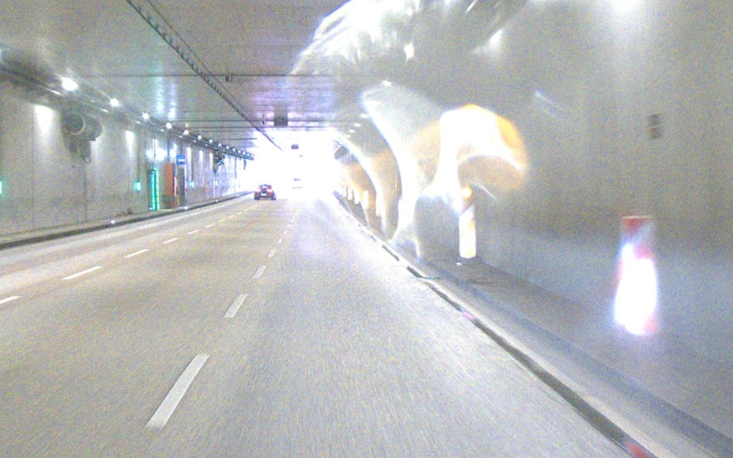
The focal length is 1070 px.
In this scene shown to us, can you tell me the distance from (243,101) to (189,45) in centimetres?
1834

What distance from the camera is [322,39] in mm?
27208

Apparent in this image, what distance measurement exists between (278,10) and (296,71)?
11.7 metres

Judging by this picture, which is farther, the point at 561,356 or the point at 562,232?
the point at 562,232

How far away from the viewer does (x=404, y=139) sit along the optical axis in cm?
4035

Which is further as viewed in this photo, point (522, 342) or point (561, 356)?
point (522, 342)

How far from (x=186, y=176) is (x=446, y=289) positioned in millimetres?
58135

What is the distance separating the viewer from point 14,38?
26.5m

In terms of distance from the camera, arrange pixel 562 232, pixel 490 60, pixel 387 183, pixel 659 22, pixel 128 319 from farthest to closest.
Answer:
pixel 387 183 → pixel 490 60 → pixel 562 232 → pixel 128 319 → pixel 659 22

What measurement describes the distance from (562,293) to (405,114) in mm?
25591

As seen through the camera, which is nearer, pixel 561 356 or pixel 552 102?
pixel 561 356

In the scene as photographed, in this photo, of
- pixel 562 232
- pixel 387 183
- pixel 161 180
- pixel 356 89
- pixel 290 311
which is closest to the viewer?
pixel 290 311

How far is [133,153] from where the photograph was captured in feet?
175

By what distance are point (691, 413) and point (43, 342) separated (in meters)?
6.39

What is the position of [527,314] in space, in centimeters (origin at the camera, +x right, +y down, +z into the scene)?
(189, 96, 1259)

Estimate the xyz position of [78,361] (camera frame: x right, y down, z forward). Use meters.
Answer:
(-2.56, 1.11, 9.42)

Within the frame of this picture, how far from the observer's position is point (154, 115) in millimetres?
55281

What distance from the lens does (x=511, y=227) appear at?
61.0 ft

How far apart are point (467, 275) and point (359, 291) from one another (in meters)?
2.56

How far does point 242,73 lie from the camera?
35.2 meters

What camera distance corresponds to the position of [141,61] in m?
31.7

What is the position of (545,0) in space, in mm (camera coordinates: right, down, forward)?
(2629, -3210, 15679)

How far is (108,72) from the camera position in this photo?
34.4 meters
